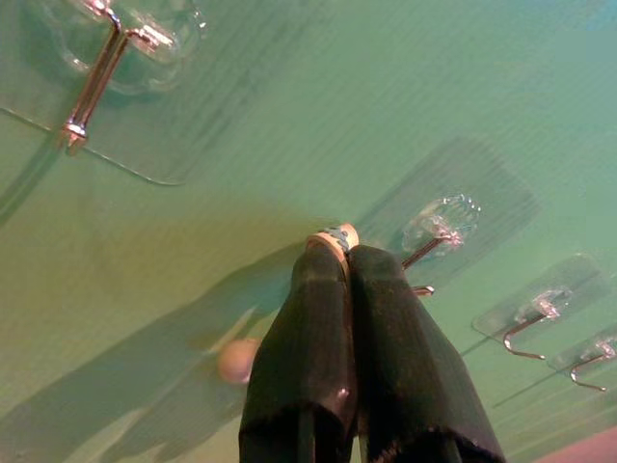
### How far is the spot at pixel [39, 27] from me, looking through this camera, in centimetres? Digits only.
7.0

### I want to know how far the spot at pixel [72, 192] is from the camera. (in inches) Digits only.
3.5

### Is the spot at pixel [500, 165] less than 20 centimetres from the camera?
Yes

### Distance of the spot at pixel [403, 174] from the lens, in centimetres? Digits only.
11.2

